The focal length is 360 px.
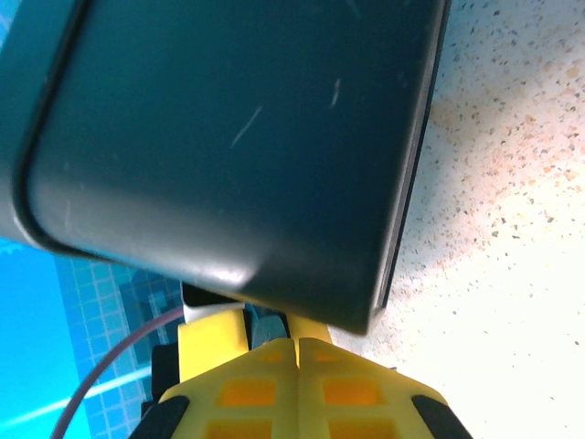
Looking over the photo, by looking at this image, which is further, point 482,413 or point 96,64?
point 482,413

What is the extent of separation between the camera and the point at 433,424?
0.055 meters

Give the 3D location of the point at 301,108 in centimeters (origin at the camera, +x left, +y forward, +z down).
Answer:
(-0.1, 5.0, -1.6)

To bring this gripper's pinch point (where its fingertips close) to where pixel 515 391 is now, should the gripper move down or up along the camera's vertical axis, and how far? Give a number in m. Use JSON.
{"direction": "down", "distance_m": 0.064}

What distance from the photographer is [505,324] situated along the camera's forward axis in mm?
201

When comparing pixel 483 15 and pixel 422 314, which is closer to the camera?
pixel 483 15

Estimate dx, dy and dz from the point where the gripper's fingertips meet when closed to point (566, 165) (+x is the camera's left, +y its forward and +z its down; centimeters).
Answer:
(-11.4, 5.6, -5.9)

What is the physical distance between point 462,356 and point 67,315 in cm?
78.2

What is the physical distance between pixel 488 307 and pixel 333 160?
0.202 m

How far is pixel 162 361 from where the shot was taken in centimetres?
17.6

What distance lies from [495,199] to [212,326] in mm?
155

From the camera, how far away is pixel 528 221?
0.172m

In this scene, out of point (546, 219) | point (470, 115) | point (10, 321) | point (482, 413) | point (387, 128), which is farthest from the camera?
point (10, 321)

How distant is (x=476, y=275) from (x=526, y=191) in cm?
6.3

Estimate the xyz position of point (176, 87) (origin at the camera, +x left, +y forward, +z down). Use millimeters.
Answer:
(18, 55, -21)

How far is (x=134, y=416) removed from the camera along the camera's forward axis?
2.358 feet

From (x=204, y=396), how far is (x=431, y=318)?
234mm

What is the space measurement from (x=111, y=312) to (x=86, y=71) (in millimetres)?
822

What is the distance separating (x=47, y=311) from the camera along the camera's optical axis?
2.418 feet

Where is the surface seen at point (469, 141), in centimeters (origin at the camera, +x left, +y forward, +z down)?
(-9.5, 19.2, -4.4)

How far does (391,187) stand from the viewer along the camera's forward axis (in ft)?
0.155

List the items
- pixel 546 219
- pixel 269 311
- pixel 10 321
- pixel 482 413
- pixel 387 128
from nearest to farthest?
pixel 387 128
pixel 269 311
pixel 546 219
pixel 482 413
pixel 10 321

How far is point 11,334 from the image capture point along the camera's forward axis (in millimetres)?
710

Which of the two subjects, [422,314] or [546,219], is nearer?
[546,219]

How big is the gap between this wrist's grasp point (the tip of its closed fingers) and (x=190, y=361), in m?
0.049

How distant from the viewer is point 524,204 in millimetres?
171

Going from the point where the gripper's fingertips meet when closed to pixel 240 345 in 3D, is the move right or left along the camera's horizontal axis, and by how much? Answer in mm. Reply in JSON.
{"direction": "left", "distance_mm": 18}
